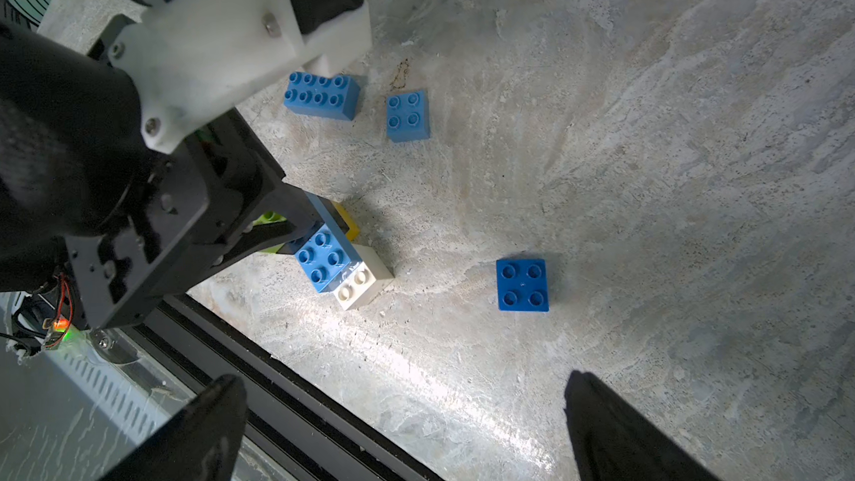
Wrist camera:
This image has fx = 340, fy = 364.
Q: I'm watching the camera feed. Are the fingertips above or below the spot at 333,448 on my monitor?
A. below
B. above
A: B. above
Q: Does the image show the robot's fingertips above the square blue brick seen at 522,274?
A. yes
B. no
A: B. no
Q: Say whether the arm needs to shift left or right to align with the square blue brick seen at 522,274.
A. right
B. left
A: A. right
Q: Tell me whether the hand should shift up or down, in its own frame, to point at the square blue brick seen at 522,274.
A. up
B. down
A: B. down
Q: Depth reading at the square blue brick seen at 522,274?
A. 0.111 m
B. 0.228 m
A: B. 0.228 m
